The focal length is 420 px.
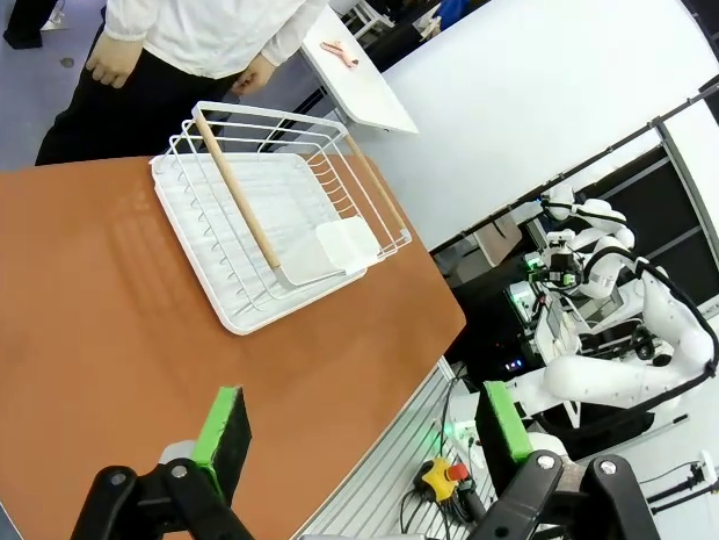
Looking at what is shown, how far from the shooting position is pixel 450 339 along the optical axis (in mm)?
1096

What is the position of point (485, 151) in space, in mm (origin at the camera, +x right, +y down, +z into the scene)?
(518, -488, 1637)

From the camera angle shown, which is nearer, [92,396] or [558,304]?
[92,396]

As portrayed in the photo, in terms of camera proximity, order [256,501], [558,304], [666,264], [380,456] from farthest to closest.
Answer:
[666,264] > [558,304] > [380,456] > [256,501]

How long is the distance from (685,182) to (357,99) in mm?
3880

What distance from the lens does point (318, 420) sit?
2.026 feet

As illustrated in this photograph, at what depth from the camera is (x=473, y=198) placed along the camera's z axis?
1718 millimetres

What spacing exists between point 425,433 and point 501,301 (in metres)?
1.254

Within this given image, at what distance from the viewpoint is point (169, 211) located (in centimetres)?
57.3

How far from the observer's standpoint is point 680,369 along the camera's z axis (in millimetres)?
718

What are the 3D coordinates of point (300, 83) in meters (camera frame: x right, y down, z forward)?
(-0.420, -1.350, 2.820)

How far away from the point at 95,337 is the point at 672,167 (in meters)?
4.719

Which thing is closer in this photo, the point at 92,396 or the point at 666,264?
the point at 92,396

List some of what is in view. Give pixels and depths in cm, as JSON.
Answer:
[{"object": "basket", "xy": [278, 225], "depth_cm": 76.3}, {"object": "table", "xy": [93, 343], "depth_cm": 41.2}]

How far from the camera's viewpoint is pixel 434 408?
1028 mm

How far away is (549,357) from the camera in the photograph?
1987 mm

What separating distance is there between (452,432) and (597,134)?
4.086 feet

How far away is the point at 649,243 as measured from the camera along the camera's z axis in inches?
146.30
